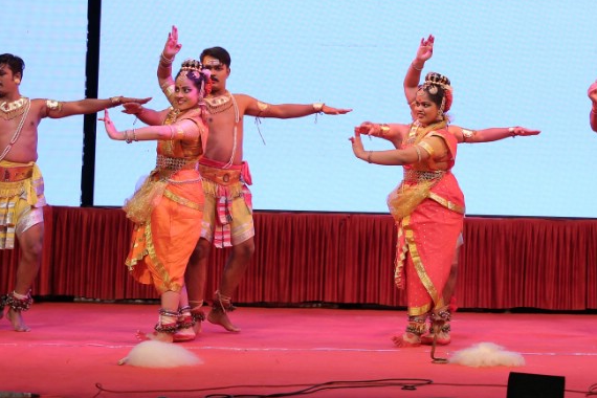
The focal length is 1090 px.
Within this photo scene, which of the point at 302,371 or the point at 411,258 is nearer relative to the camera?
the point at 302,371

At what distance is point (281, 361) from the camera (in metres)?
5.42

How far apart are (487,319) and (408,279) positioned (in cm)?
175

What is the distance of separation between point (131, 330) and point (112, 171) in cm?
187

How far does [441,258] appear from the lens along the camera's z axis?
6060mm

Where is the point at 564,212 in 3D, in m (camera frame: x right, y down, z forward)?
(1.96, 0.10, 7.93)

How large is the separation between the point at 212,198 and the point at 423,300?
60.0 inches

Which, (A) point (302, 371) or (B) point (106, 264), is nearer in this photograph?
(A) point (302, 371)

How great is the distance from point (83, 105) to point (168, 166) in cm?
91

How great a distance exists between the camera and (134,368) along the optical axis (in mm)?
5147

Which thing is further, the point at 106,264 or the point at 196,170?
the point at 106,264

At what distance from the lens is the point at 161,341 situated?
5.57 meters

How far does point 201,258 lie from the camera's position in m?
6.52

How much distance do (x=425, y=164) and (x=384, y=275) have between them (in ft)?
6.70

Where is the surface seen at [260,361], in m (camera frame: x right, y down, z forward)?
(-0.18, 0.79, 5.41)

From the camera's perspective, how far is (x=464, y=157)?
8.00 m

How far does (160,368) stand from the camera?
5.14 metres

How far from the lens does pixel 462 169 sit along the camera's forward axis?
801 centimetres

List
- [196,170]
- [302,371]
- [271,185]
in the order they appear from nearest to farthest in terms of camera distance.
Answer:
[302,371] < [196,170] < [271,185]

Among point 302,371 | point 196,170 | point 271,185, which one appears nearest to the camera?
point 302,371

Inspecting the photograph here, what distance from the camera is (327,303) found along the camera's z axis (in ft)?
26.8

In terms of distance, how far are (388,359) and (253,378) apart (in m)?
0.92

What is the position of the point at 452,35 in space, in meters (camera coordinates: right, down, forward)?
(1.12, -1.20, 7.88)
